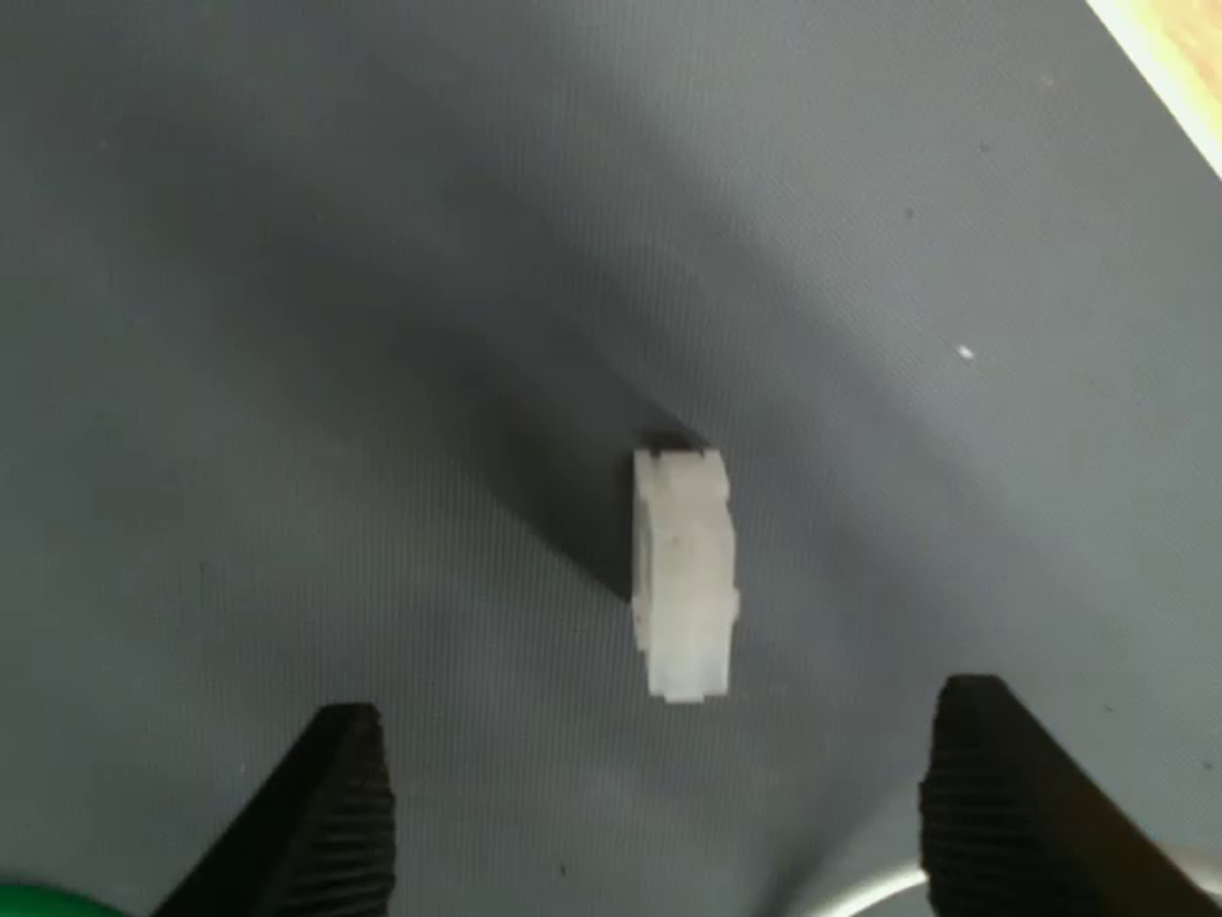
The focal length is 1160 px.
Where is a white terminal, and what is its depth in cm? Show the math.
Location: (682, 570)
Edge pixels: (685, 444), (685, 702)
Size in the image = 702 - 444 = 258 px
Actual size ~ 3.3 cm
Depth = focal length * actual size / size in the image = 1160 * 3.3 / 258 = 14.8 cm
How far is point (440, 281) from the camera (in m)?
0.143
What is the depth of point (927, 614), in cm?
15.9
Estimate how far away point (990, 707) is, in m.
0.105
